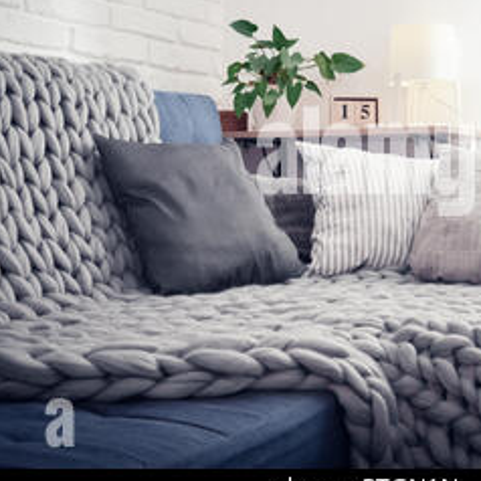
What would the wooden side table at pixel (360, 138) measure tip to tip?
Roughly 79.7 cm at its longest.
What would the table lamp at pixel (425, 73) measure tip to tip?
Roughly 31.2 cm at its longest.
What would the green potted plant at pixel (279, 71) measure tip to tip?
Roughly 44.1 cm at its longest.
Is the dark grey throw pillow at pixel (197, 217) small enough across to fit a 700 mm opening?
yep
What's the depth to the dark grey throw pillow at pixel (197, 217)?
The dark grey throw pillow at pixel (197, 217) sits about 301.9 cm away.
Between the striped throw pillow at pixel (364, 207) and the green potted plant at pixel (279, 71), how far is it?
That's roughly 101.7 cm.
